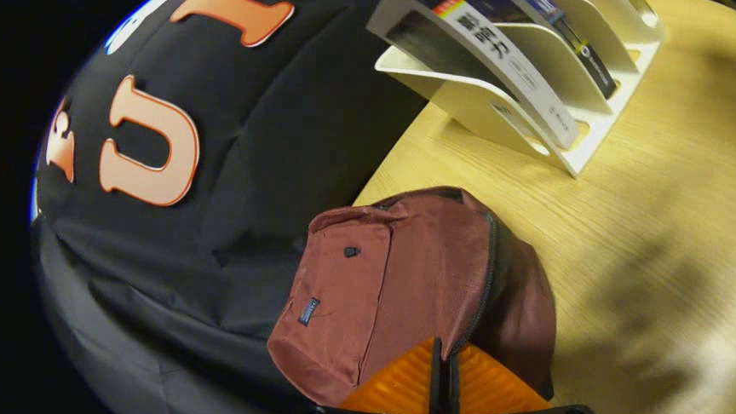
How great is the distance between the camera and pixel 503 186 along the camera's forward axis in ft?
0.945

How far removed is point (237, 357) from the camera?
53.9 cm

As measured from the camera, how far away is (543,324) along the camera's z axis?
0.148 meters

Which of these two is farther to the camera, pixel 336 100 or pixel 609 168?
pixel 336 100

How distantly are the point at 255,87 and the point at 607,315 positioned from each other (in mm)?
620

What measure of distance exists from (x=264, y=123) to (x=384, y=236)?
1.229 feet

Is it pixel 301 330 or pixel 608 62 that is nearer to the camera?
pixel 608 62

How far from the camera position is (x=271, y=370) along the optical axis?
1.719ft

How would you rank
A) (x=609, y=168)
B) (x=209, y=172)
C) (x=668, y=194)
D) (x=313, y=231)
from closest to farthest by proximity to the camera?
(x=668, y=194) → (x=609, y=168) → (x=313, y=231) → (x=209, y=172)

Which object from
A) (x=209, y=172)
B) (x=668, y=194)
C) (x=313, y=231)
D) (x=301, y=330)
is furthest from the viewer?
(x=209, y=172)

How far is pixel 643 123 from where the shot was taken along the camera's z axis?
0.486ft

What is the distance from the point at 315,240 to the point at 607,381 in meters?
0.418

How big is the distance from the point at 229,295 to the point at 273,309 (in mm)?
140

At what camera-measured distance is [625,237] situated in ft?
0.462

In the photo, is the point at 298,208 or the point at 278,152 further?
the point at 298,208

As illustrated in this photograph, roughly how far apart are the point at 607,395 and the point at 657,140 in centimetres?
25.5

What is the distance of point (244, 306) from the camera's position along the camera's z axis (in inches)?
24.71

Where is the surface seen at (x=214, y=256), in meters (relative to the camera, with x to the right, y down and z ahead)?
(-0.430, 0.136, 0.651)

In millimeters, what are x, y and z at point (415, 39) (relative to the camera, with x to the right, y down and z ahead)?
(34, -199, 232)

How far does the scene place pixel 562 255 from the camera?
187 mm

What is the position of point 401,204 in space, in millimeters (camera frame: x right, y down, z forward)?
(38, -4, 309)

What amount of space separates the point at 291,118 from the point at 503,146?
40.1 cm

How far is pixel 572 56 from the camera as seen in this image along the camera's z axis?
0.482ft
